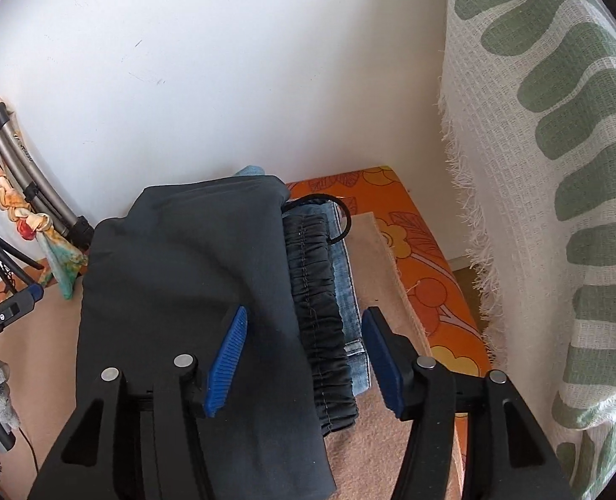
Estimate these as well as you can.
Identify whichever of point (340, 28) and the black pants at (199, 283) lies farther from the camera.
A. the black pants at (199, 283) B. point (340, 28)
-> B.
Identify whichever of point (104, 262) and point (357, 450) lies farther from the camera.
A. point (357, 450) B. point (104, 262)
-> B.
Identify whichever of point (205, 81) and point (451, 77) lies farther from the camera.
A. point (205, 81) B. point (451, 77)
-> A.
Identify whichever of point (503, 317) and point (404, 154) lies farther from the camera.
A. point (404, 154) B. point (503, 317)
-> A.
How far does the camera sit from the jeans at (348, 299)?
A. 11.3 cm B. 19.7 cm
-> B.
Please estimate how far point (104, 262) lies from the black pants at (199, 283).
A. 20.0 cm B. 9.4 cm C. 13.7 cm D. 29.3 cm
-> C.
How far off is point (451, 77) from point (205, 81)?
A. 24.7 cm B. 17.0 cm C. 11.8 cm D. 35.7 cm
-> A.
